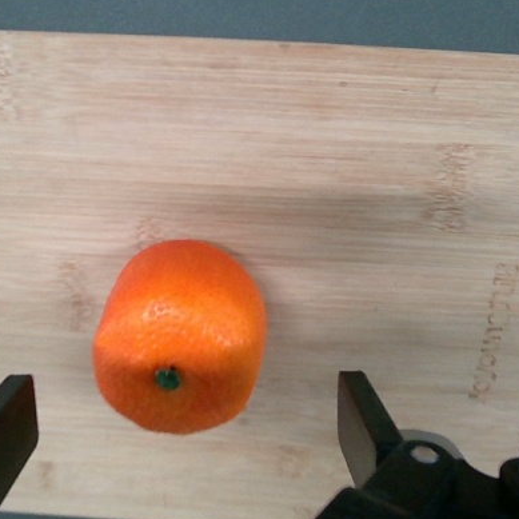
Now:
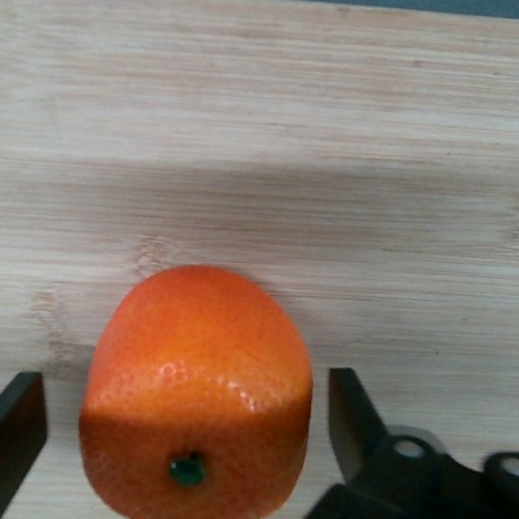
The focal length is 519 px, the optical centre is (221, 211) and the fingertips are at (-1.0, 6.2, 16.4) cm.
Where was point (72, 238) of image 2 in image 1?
[89, 220]
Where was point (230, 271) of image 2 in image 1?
[207, 245]
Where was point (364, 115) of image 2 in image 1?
[305, 123]
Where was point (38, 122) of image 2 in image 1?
[62, 133]
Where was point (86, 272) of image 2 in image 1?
[99, 247]
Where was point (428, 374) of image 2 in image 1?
[370, 328]
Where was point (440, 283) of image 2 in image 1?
[374, 253]
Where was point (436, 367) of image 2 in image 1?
[376, 322]
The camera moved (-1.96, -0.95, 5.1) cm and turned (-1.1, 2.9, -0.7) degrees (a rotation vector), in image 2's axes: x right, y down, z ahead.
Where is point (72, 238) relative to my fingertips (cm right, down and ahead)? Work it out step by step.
Same point in image 1: (89, 220)
Lens distortion: small
Corrected for the turn = (89, 220) rotated by (1.1, -2.9, 0.7) degrees = (61, 208)
Shift in y = 208 − 238 = -30 px
Pixels from centre = 208 − 211 = -3 px
Depth = (focal length × move down − pixels from centre × move ahead) ÷ shift = (519 × (-0.95) − (-3) × 5.1) ÷ (-30) = (-493.05 − (-15.3)) ÷ (-30) = -477.75 ÷ (-30) = 15.9 cm
Right of the camera = (x − centre x) × depth ÷ focal length = (72 − 221) × 15.9 ÷ 519 = -4.6 cm
Down from the camera = (y − centre y) × depth ÷ focal length = (238 − 211) × 15.9 ÷ 519 = 0.8 cm
From the fingertips = (right, down, depth) − fingertips = (-4.6, 0.8, 15.9) − (-1.0, 6.2, 16.4) = (-3.6, -5.4, -0.5) cm
If I closed now, would that point be between the fingertips? no
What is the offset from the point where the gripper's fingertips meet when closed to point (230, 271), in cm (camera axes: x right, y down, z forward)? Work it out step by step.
Same point in image 1: (207, 245)
Lens distortion: small
Corrected for the turn = (207, 245) rotated by (1.1, -2.9, 0.7) degrees = (180, 235)
Shift in x = 180 − 230 = -50 px
Pixels from centre = 180 − 221 = -41 px
Depth = (focal length × move right − pixels from centre × move ahead) ÷ shift = (519 × (-1.96) − (-41) × 5.1) ÷ (-50) = (-1017.24 − (-209.1)) ÷ (-50) = -808.14 ÷ (-50) = 16.2 cm
Right of the camera = (x − centre x) × depth ÷ focal length = (230 − 221) × 16.2 ÷ 519 = 0.3 cm
Down from the camera = (y − centre y) × depth ÷ focal length = (271 − 211) × 16.2 ÷ 519 = 1.9 cm
From the fingertips = (right, down, depth) − fingertips = (0.3, 1.9, 16.2) − (-1.0, 6.2, 16.4) = (1.3, -4.3, -0.2) cm
If I closed now, would that point be between the fingertips? no
